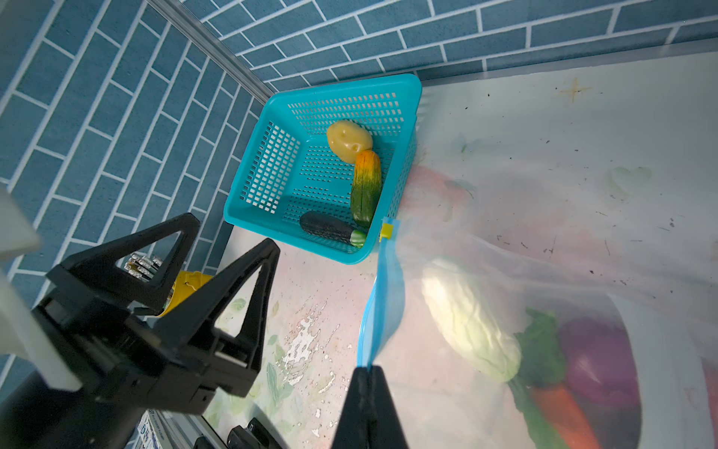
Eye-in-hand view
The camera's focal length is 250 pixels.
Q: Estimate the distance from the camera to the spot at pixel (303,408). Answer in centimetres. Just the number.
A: 41.7
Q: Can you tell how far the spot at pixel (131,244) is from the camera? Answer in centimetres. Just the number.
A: 16.8
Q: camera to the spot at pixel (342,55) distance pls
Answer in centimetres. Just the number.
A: 51.0
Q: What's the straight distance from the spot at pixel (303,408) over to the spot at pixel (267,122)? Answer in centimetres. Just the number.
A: 50.8
